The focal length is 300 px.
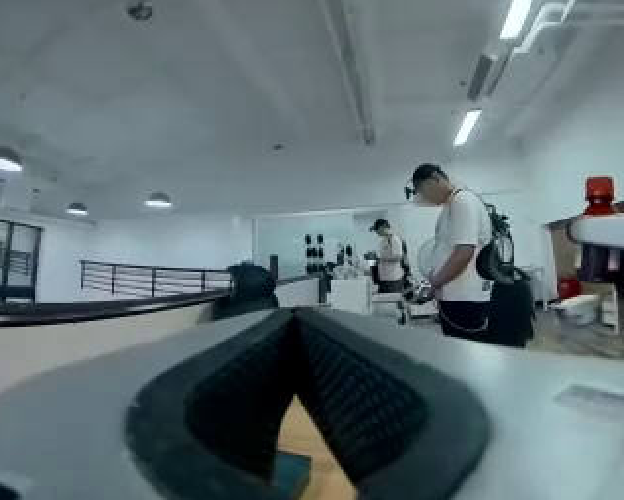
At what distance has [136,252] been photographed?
20.876ft

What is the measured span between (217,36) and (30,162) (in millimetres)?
5351

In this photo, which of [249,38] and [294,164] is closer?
[249,38]

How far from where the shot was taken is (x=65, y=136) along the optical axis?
4255mm

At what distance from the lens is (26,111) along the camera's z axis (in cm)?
328.4

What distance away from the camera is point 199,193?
5964 mm

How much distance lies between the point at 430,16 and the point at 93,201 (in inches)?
308.13

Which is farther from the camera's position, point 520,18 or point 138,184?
point 138,184

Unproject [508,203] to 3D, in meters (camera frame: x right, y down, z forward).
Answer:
(3.714, -0.684, 5.095)

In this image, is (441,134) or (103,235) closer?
(441,134)

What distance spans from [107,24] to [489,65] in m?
3.93

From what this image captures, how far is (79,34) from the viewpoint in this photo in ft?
6.89

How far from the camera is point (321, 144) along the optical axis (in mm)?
5585

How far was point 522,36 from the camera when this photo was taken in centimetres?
183.8

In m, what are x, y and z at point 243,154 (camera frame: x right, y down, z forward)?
(-1.425, -1.936, 5.770)

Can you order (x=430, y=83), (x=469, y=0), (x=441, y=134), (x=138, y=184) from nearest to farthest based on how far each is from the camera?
(x=469, y=0)
(x=430, y=83)
(x=441, y=134)
(x=138, y=184)

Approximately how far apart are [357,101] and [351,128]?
1202mm

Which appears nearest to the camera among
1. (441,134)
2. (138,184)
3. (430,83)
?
(430,83)

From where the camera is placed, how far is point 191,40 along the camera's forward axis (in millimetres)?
2539

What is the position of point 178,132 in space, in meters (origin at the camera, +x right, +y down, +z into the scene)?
(-2.432, -2.028, 4.709)

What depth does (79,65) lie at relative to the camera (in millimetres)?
2600

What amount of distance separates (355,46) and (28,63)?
13.829 feet

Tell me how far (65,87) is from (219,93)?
7.668ft
